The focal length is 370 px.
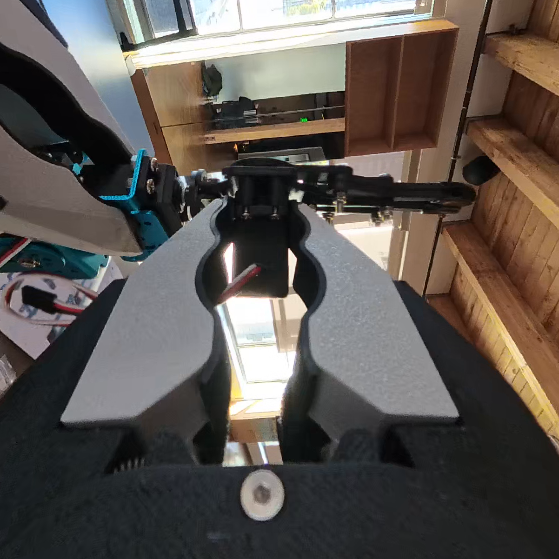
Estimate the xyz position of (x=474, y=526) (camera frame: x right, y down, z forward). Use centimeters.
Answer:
(2.4, 3.0, 5.2)

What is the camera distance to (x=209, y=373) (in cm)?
7.4

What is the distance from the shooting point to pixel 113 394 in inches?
2.73

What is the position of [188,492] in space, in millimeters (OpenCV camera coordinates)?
(-12, 28, 54)

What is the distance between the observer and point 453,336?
0.081 m

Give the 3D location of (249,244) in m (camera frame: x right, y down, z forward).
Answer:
(-0.011, -0.013, 0.126)

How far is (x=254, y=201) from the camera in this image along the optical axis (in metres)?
0.125

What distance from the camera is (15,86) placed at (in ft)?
0.387

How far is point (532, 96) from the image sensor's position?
2901mm

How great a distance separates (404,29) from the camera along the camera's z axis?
102.81 inches

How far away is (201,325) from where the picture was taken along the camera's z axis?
0.082 metres

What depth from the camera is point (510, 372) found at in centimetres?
390.1
